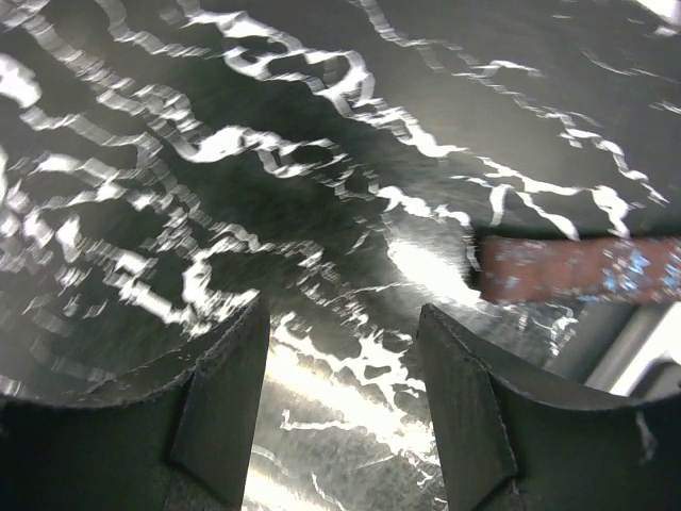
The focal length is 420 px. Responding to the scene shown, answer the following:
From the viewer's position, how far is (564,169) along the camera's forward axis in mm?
232

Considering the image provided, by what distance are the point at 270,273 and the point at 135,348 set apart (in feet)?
0.312

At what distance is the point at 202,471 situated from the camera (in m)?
0.084

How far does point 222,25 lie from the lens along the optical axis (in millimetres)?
220

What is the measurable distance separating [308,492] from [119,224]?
20.2 cm

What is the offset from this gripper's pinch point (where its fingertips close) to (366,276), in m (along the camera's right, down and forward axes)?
(0.014, -0.010, 0.093)

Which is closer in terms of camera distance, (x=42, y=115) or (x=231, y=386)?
(x=231, y=386)

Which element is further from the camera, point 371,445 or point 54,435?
point 371,445

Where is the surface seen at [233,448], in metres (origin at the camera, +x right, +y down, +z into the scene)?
(-0.029, 0.049, 0.108)

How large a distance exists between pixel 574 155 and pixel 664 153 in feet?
0.169

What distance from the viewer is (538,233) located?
9.39 inches

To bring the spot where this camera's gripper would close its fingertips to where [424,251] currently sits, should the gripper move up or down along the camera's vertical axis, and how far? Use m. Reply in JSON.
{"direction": "up", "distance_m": 0.024}

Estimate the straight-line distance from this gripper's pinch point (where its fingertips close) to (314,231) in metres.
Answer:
0.097

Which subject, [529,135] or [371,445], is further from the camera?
[371,445]

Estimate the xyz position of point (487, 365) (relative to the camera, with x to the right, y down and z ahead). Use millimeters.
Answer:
(31, 23, 90)

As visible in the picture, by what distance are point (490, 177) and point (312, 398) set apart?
0.549ft

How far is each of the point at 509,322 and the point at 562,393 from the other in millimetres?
186

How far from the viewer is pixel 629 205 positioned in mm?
236

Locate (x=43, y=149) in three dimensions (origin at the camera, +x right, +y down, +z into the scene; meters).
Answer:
(-0.169, -0.062, 0.230)

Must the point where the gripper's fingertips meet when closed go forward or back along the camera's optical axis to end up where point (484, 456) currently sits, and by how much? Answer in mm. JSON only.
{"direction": "back", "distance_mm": 70}

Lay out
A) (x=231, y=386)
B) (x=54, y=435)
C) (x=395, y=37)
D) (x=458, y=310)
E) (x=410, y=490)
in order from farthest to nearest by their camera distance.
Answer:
1. (x=410, y=490)
2. (x=458, y=310)
3. (x=395, y=37)
4. (x=231, y=386)
5. (x=54, y=435)

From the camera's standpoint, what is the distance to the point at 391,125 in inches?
9.00

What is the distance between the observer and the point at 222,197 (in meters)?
0.235

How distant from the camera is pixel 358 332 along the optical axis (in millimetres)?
248

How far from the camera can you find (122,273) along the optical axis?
0.242 meters

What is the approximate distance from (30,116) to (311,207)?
0.163 meters

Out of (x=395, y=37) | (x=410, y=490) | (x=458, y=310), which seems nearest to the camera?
(x=395, y=37)
